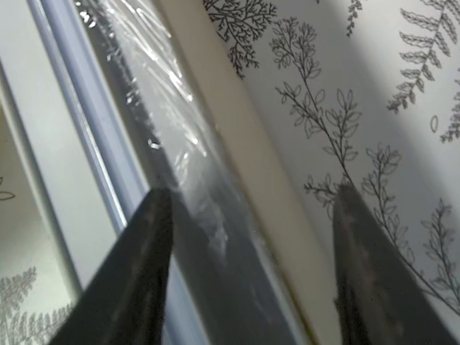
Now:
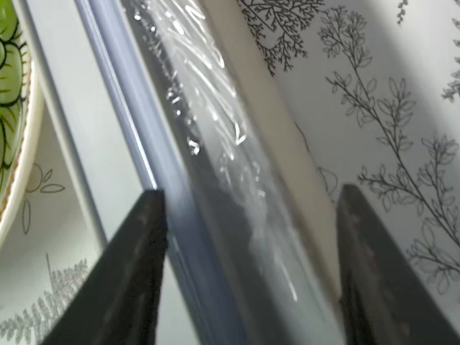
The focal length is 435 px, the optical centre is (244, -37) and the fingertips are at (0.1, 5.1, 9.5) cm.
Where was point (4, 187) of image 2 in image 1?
out of view
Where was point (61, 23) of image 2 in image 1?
[17, 31]
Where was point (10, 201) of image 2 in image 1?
out of view
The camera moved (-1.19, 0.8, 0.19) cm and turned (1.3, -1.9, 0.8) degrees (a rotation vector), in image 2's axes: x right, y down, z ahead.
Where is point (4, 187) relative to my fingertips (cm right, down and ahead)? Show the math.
Match in image 1: out of view, so can't triangulate
Estimated depth ≈ 14.7 cm
Right of the camera ≈ -8.1 cm
Down from the camera ≈ 7.1 cm
From the fingertips = (right, down, depth) - fingertips = (-8.1, 7.1, 14.7) - (0.1, 5.1, 9.5) = (-8.2, 2.0, 5.2) cm
Between the fingers? no
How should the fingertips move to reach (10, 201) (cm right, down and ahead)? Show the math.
Match in image 1: out of view, so can't triangulate
Estimated depth ≈ 13.3 cm
Right of the camera ≈ -7.2 cm
Down from the camera ≈ 6.8 cm
From the fingertips = (right, down, depth) - fingertips = (-7.2, 6.8, 13.3) - (0.1, 5.1, 9.5) = (-7.3, 1.7, 3.8) cm
Between the fingers? no
